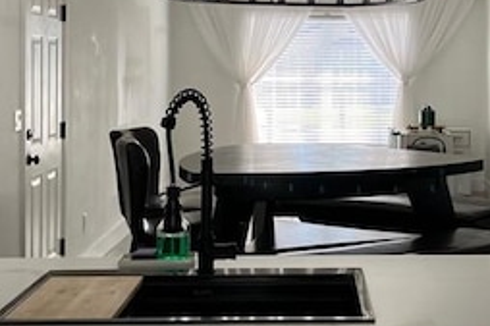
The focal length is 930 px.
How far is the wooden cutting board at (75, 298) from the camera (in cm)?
197.9
